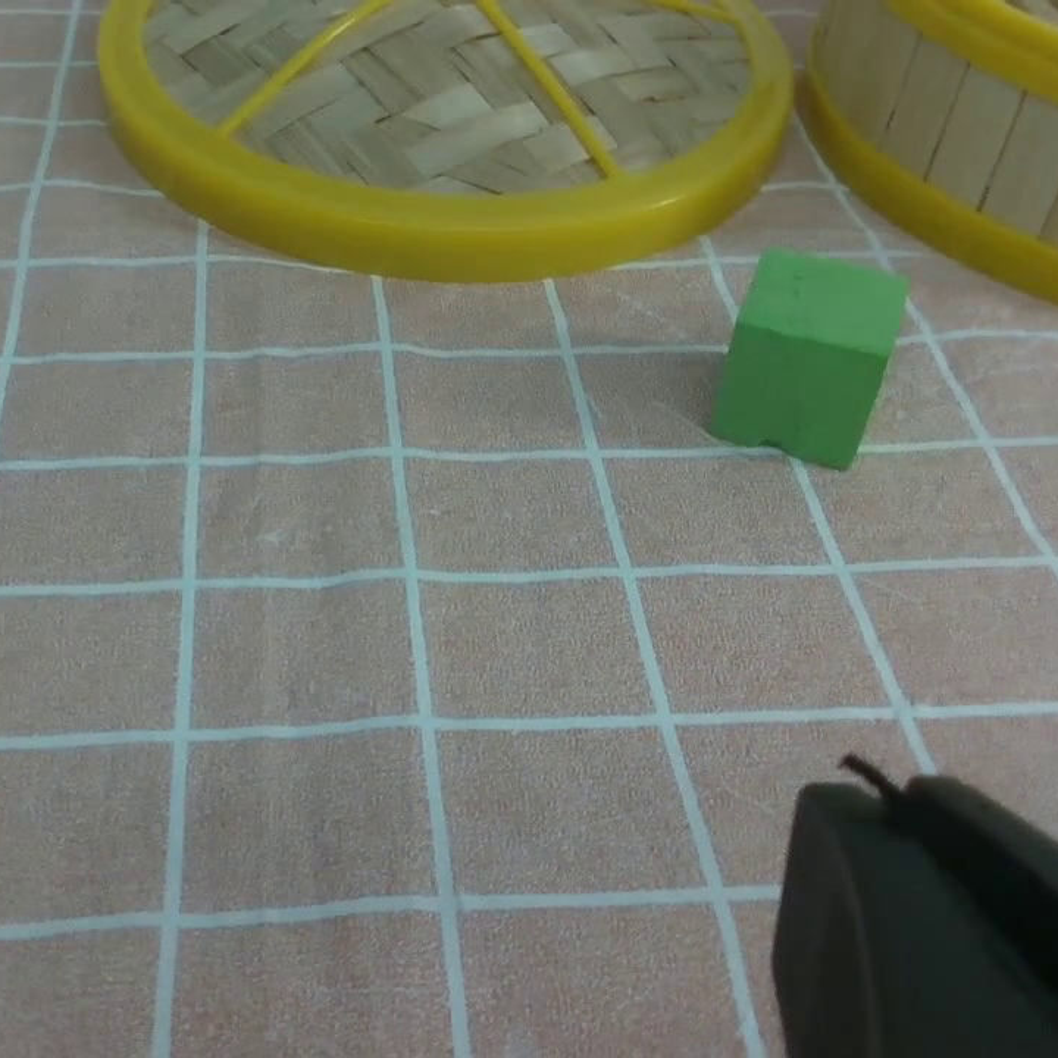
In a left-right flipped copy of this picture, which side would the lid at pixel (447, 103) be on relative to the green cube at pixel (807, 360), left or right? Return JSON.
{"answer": "right"}
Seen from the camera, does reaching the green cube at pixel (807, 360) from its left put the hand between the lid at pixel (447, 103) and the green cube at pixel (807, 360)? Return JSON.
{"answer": "yes"}
